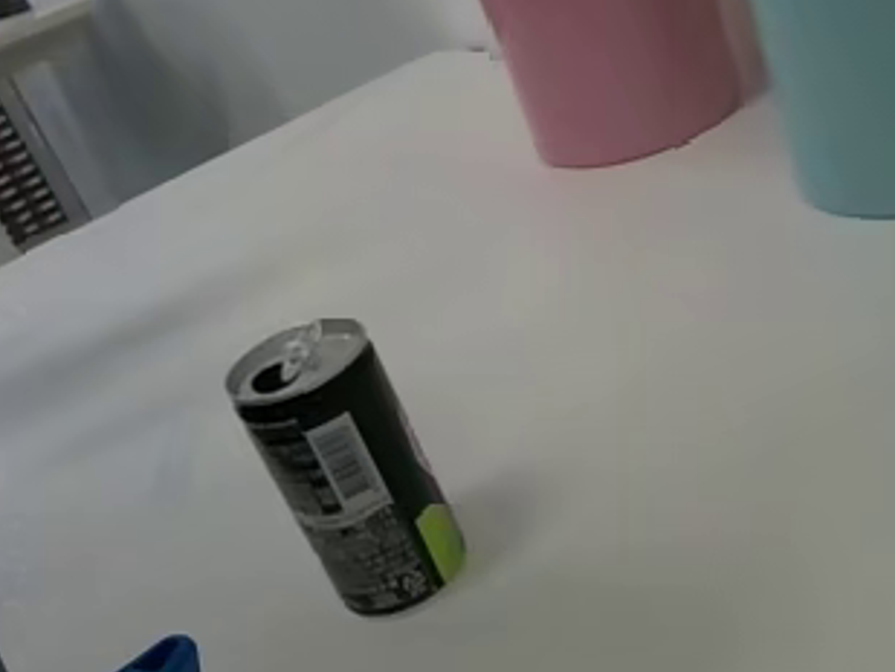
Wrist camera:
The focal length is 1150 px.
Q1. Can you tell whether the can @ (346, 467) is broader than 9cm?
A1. No

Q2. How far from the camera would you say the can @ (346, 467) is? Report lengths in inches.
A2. ~15.4in

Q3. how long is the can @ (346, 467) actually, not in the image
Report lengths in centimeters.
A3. ~11.2cm

